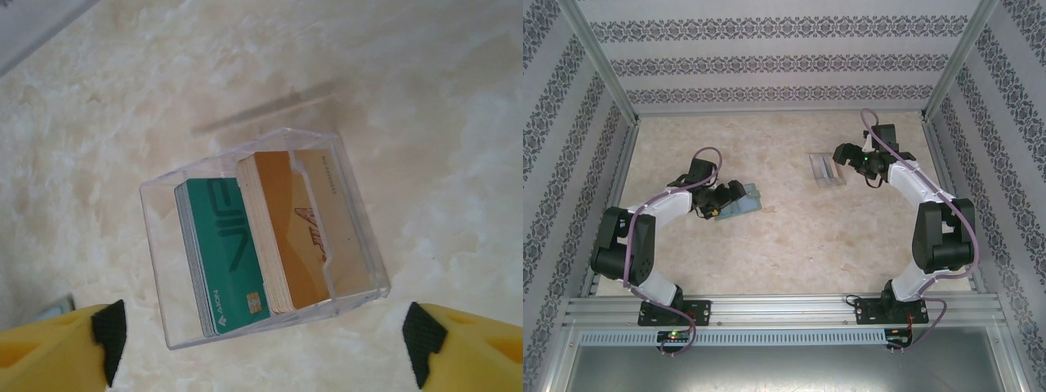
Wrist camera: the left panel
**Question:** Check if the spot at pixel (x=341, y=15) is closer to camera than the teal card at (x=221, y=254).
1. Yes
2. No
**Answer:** 2

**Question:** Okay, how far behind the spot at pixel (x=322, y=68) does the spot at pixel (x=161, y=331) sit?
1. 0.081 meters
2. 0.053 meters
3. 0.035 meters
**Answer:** 2

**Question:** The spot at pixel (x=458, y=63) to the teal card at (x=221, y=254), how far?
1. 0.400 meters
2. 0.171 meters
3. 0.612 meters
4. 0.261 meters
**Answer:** 2

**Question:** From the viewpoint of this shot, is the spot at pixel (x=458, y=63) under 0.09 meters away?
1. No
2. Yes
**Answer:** 1

